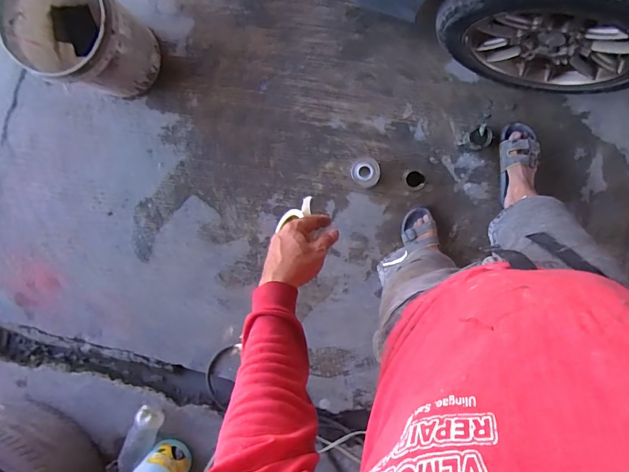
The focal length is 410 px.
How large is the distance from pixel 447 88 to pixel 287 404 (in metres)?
1.134

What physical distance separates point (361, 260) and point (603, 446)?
1153 mm

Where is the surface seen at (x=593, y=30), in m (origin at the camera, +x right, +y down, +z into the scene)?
(0.601, -0.440, 0.847)

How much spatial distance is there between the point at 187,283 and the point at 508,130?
1.136 meters

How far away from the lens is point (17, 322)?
1.530m

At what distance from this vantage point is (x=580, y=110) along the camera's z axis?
3.878 ft

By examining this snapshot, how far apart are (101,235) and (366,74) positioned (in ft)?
3.395

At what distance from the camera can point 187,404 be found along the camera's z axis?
4.855 feet

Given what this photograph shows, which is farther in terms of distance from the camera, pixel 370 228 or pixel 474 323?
pixel 370 228

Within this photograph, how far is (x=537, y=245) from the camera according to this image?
2.010ft

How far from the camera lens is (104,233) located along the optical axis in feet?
4.732

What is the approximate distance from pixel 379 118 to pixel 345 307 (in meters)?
0.629

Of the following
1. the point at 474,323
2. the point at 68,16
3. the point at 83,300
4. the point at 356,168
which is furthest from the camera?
the point at 83,300

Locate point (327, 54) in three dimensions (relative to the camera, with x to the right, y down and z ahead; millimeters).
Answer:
(44, -578, 1305)

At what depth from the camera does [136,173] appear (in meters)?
1.429

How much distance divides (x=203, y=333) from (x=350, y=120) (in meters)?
0.876

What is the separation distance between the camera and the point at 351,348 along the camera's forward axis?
4.495ft

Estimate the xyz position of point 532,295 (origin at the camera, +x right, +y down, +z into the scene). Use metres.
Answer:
(0.176, 0.048, 0.316)

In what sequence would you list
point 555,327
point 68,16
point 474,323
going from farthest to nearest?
point 68,16 > point 474,323 > point 555,327

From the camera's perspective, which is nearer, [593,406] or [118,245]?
[593,406]

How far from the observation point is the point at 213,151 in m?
1.385

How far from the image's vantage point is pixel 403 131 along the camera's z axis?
1.279 metres

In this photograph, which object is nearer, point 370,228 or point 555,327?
point 555,327
